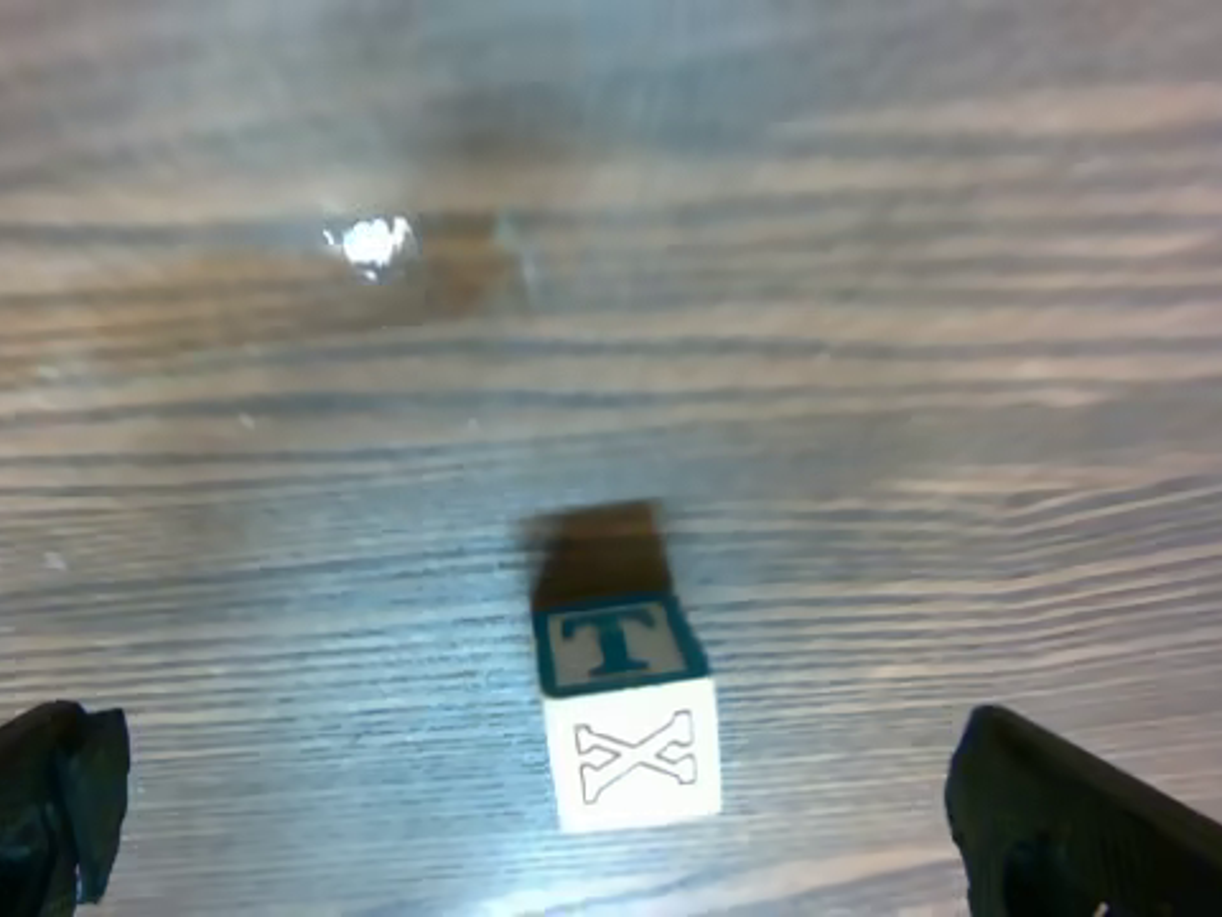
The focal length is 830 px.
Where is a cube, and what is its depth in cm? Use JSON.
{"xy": [632, 709], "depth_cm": 14.0}
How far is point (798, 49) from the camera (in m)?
0.131
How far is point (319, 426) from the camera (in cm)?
15.1
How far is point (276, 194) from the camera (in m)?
0.137
